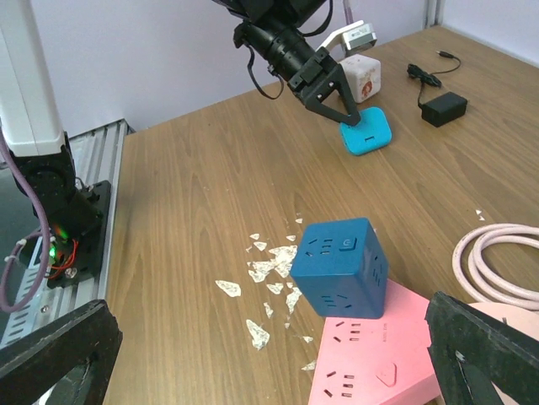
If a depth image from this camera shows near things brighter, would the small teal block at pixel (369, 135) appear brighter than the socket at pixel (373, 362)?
no
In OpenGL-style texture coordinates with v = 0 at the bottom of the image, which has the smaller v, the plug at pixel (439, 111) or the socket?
the socket
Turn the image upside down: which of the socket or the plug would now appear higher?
the socket
